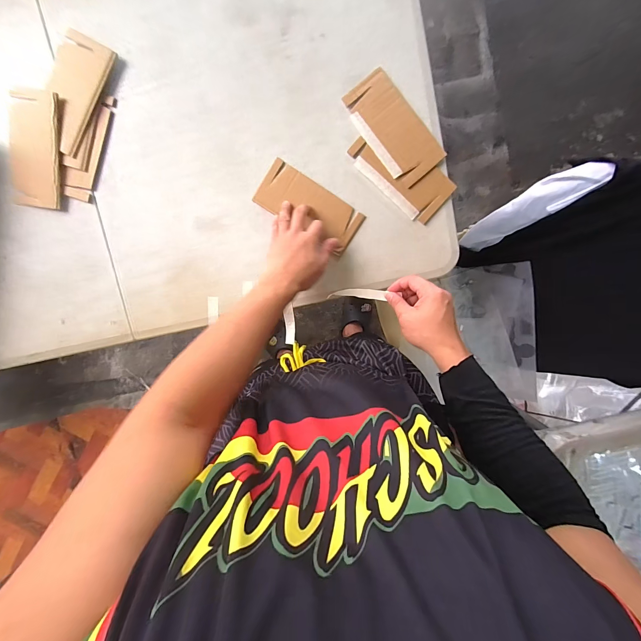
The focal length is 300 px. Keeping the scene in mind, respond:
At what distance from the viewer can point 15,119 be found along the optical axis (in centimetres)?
48.8

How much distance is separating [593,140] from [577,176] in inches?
43.64

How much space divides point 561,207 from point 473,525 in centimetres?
70.6

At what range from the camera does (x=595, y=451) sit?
0.580m

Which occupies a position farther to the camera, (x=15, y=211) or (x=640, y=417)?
(x=640, y=417)

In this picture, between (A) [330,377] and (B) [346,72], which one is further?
(B) [346,72]

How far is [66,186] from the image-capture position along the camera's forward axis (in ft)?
1.703

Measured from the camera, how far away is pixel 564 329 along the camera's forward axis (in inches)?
30.83

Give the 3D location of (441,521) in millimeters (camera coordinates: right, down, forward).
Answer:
(74, 123, 189)

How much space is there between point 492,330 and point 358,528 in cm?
83.7

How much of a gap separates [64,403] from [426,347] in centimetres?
172.6

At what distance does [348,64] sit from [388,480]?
1.990ft

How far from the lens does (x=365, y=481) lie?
22.9 centimetres

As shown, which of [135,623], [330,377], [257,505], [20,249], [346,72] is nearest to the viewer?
[135,623]

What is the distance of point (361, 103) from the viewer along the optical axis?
1.599ft

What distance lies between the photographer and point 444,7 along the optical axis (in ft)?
4.084

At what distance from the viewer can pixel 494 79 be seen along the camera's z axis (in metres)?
1.233

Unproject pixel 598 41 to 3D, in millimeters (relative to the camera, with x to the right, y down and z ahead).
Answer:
(1165, -1173, 1220)

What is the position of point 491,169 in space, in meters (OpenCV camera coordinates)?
(0.726, -0.644, 1.256)

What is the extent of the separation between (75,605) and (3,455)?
1.984 m

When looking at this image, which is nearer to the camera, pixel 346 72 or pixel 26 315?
pixel 346 72

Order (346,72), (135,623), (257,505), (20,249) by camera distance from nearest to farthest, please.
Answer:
(135,623), (257,505), (346,72), (20,249)

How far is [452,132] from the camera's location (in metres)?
1.368
